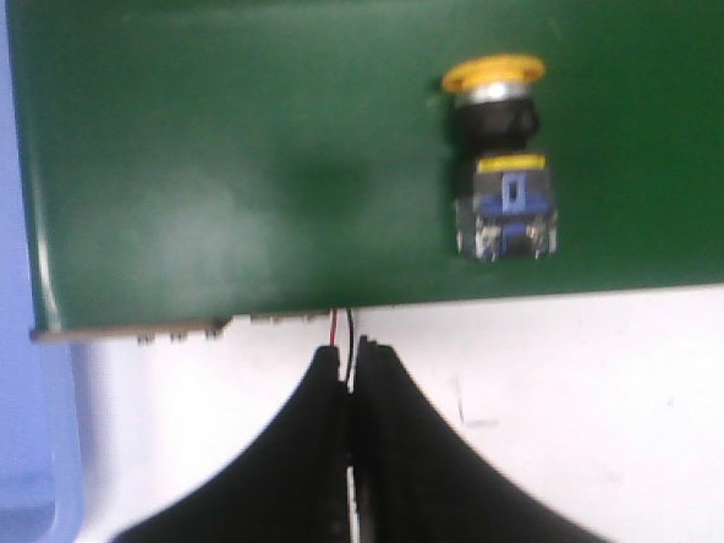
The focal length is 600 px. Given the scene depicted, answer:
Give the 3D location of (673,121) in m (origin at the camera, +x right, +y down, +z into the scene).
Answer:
(0.129, -0.062, 0.249)

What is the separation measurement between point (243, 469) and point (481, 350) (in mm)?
261

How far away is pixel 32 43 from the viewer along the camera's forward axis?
9.39 inches

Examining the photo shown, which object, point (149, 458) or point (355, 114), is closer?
point (355, 114)

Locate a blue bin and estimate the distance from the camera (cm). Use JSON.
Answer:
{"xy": [15, 355], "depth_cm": 31.2}

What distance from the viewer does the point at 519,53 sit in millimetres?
245

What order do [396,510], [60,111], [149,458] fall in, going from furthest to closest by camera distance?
[149,458]
[60,111]
[396,510]

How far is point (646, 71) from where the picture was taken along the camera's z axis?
247 millimetres

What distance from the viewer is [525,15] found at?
0.24 metres

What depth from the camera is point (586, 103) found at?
24.7 cm

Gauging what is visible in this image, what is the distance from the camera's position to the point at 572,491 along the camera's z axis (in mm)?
331

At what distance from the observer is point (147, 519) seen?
2.54 inches

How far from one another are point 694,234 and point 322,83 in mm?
167

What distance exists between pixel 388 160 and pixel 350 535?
0.18 metres

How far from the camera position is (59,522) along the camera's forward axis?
0.963 feet

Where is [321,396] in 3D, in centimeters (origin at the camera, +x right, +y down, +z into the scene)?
(-0.7, 2.1, 9.9)

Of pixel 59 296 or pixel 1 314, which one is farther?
pixel 1 314

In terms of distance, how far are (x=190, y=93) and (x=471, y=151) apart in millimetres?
117
